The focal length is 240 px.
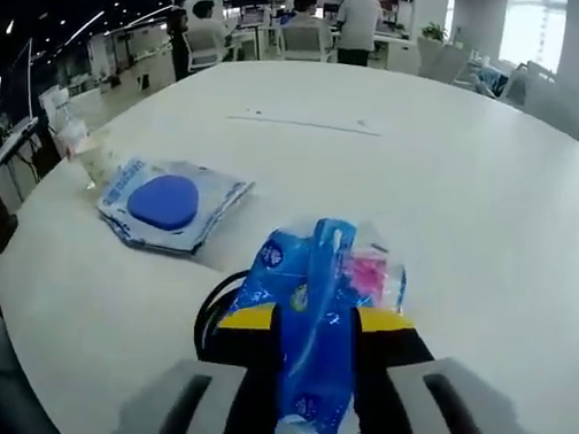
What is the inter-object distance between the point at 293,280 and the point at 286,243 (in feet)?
0.09

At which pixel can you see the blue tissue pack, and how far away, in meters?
(316, 311), 0.123 meters

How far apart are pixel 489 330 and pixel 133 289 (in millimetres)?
329

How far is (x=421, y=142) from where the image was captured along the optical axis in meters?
0.35

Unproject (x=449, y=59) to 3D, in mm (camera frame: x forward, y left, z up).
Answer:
(895, -851, 858)

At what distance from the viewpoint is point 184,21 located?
2.34 metres

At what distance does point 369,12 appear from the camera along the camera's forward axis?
171.7cm

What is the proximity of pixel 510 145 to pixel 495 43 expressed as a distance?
14.464ft

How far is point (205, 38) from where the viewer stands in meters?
2.13

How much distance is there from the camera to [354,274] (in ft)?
0.44

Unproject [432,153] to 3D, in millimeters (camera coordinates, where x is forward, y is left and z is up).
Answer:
(329, -226, 100)

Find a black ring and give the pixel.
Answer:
(215, 317)

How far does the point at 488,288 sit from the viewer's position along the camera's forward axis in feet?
0.55

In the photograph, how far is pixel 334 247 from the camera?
13.6 centimetres

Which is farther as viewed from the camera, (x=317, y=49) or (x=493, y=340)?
(x=317, y=49)

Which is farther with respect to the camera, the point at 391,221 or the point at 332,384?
the point at 391,221

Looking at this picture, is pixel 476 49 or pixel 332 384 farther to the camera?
pixel 476 49

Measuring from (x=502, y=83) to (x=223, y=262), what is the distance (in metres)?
2.60

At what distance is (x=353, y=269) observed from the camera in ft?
0.45

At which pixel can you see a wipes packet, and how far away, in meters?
[162,203], 0.259 meters
